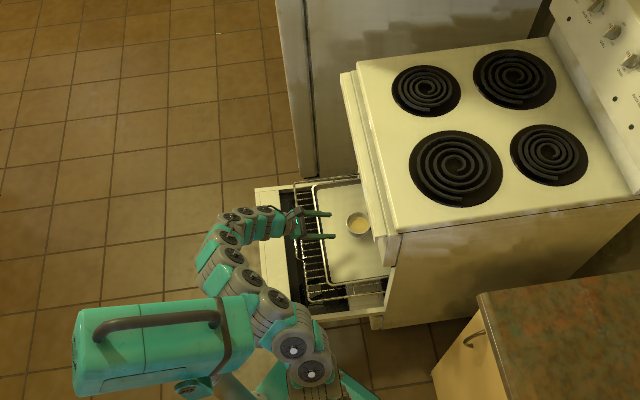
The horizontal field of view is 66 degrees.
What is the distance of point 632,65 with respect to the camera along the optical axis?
1062mm

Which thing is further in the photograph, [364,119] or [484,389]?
[364,119]

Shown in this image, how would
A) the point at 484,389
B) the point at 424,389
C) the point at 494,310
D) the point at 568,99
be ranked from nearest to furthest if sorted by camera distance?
1. the point at 494,310
2. the point at 484,389
3. the point at 568,99
4. the point at 424,389

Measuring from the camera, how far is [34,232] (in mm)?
2164

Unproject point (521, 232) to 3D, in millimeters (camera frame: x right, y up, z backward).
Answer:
(500, -81, -1227)

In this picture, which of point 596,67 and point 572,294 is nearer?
point 572,294

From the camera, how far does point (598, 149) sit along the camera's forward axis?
1200 mm

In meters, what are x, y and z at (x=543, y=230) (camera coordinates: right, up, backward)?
(0.558, -0.076, -1.235)

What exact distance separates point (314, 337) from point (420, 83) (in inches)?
28.05

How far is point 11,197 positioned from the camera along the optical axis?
2.260 meters

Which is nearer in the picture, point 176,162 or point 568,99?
point 568,99

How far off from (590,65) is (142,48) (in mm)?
2290

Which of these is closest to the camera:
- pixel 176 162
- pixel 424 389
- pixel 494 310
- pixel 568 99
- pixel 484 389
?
pixel 494 310

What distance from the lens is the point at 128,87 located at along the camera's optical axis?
257.1cm

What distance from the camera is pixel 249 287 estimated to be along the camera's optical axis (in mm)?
1016

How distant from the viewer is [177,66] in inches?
103.61

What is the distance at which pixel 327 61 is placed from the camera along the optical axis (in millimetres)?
1556

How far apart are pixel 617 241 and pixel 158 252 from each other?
66.78 inches

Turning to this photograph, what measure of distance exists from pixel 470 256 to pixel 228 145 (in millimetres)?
1394

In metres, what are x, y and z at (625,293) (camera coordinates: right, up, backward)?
(0.621, -0.190, -1.006)

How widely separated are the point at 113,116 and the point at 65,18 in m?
0.861

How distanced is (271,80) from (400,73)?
4.346 feet

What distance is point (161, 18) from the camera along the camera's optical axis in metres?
2.828
